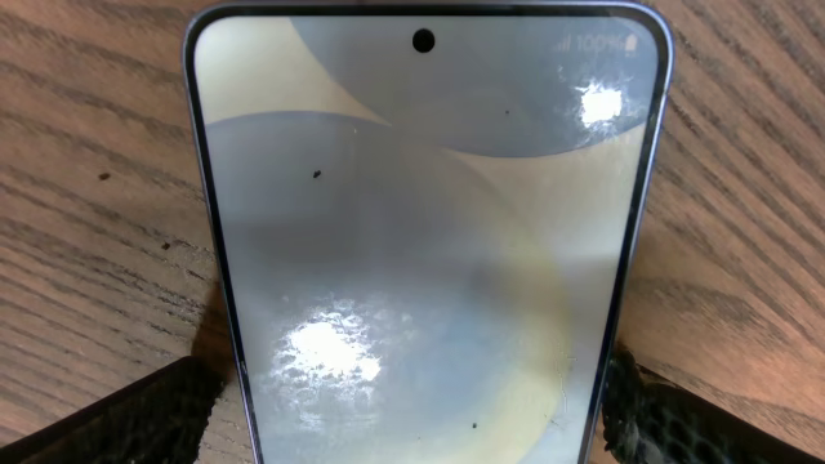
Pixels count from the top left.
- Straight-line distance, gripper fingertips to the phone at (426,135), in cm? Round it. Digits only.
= 6
